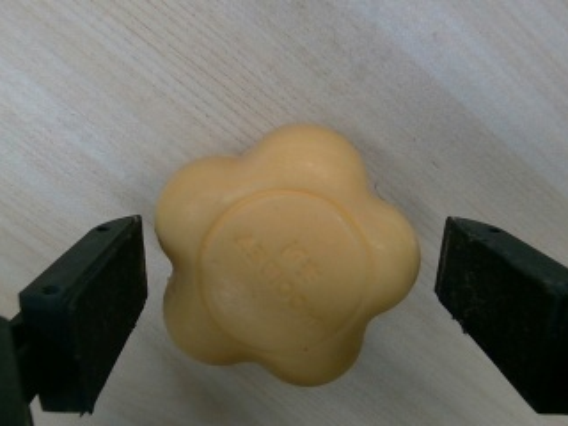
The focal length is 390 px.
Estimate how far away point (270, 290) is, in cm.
8.7
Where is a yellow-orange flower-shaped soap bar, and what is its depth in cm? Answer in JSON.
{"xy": [286, 254], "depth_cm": 8.5}
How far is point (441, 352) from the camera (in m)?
0.129
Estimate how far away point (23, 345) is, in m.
0.064
